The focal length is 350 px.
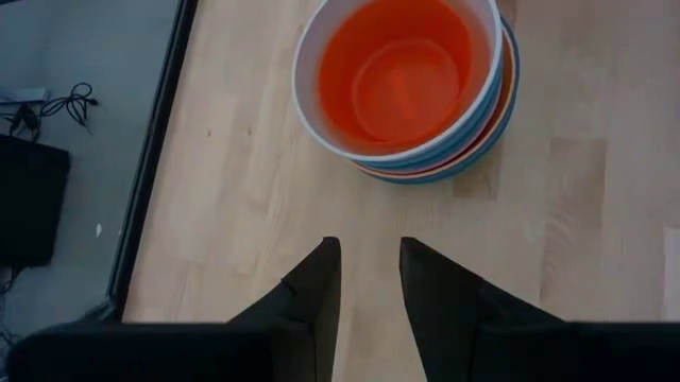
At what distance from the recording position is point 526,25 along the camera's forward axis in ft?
1.169

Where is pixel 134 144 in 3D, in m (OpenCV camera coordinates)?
(-1.015, -0.241, 1.665)

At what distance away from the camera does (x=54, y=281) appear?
169.1cm

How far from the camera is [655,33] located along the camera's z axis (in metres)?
0.312

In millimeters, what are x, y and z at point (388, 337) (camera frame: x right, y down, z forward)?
(47, 147, 351)

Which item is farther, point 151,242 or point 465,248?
point 151,242

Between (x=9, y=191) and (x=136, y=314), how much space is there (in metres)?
1.676

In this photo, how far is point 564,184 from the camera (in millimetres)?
317

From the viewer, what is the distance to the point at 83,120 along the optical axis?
1.858 m

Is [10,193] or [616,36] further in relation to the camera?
[10,193]

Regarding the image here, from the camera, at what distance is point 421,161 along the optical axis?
25.3cm

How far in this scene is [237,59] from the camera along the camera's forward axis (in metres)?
0.502

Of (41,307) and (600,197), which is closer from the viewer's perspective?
(600,197)

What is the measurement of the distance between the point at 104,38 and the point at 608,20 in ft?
7.807

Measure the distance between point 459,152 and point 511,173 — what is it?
10.8 cm

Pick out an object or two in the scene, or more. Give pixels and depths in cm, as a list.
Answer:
- orange bowl [404,73]: 29.3 cm

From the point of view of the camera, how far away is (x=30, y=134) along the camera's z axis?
6.548 feet

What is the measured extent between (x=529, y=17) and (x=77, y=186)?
2119mm
